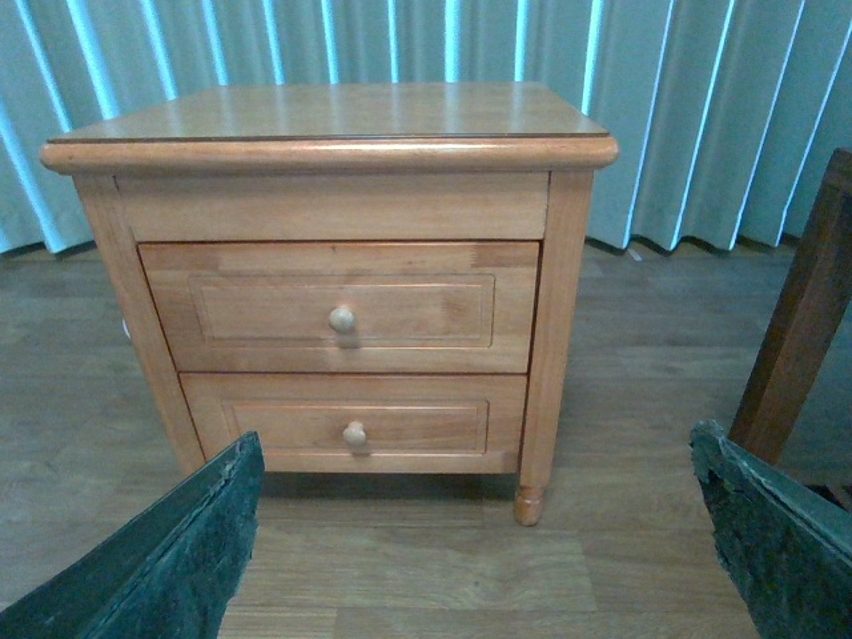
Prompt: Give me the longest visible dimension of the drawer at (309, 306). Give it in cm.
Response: Approximately 36.3 cm.

